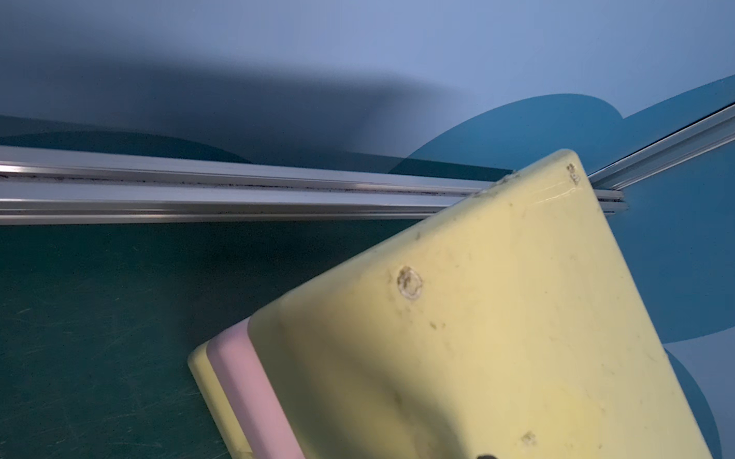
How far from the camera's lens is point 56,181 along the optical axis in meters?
0.18

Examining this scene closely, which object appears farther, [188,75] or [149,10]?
[188,75]

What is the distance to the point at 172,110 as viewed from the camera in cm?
23.6

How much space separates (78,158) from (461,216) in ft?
0.68

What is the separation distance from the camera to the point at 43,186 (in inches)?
7.06

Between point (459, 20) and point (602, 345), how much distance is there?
19.8 cm

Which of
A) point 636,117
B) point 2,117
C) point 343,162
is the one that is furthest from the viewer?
point 636,117

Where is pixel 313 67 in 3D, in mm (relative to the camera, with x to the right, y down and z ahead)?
(-38, -103, 241)

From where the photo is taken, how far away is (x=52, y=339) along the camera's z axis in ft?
0.71

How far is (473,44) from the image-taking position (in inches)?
10.37

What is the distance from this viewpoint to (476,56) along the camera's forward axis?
10.88 inches

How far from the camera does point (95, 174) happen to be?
0.19 metres

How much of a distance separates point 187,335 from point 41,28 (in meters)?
0.20

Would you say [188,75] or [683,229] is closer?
[188,75]

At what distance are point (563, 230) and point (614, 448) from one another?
9.1 centimetres

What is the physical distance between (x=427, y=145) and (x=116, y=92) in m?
0.28

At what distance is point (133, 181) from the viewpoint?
0.20 meters

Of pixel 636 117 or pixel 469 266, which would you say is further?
pixel 636 117

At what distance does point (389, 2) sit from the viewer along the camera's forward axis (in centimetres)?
21.3

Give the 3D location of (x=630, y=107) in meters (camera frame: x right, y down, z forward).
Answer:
(0.293, -0.126, 0.423)

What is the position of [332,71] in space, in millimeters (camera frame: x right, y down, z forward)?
(-26, -103, 249)

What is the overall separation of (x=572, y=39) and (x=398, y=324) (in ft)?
0.94

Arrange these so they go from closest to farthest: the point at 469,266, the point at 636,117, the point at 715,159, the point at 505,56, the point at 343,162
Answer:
the point at 469,266 < the point at 505,56 < the point at 343,162 < the point at 636,117 < the point at 715,159
